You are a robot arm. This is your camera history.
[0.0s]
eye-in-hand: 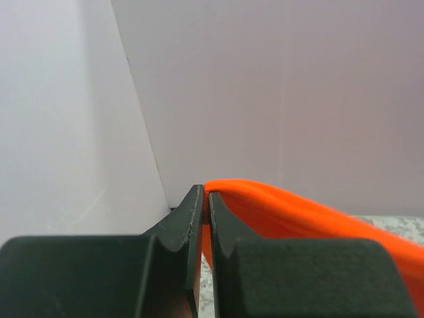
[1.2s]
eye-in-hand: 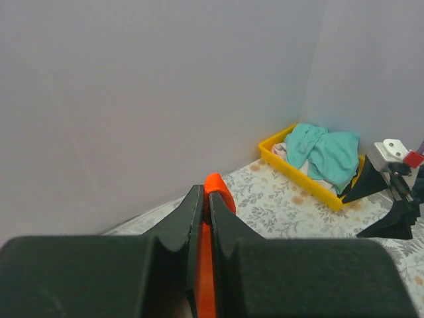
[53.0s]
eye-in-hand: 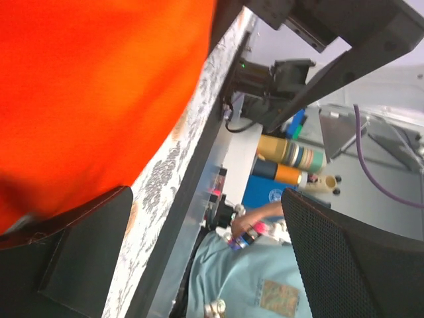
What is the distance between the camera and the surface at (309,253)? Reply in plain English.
Roughly 10.9 cm from the viewpoint.
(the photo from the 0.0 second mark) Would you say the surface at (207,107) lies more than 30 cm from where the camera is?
yes
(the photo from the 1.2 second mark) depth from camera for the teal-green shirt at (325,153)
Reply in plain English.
I'd say 88.1 cm.
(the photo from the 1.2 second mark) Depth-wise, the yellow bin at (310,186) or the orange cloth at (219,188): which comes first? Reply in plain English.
The orange cloth, I think.
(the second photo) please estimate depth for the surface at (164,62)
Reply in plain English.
It's roughly 62.2 cm from the lens.
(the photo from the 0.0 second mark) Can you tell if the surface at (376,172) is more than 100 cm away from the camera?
no
